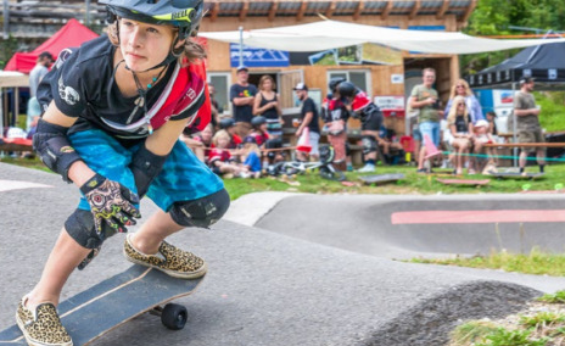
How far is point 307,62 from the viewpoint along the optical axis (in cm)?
2309

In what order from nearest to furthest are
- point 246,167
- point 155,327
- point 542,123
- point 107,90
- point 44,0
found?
point 107,90 → point 155,327 → point 246,167 → point 44,0 → point 542,123

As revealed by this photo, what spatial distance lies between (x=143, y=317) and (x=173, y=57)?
1773 millimetres

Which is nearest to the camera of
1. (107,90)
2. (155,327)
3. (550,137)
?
(107,90)

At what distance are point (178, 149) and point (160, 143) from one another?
0.39m

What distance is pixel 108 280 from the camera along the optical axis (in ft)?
16.6

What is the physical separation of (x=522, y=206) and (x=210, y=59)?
1254 centimetres

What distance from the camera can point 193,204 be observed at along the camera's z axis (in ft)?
15.4

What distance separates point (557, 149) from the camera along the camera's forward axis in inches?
825

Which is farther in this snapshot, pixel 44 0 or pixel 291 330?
pixel 44 0

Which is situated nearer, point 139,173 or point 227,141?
point 139,173

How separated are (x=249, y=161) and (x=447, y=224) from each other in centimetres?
446

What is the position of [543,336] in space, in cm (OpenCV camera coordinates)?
(135, 85, 442)

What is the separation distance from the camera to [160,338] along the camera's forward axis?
4.86m

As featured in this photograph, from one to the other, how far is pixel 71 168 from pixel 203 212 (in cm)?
85

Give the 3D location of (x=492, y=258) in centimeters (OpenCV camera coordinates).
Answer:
(211, 86, 855)

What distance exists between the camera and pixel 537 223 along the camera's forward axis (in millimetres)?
10898

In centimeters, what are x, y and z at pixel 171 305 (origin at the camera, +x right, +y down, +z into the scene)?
(-65, 77, 491)

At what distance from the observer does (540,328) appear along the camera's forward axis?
4.58 meters

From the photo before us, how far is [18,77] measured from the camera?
826 inches

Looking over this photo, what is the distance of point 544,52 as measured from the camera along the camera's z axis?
20.2 m

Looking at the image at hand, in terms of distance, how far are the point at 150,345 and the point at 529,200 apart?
25.7 ft
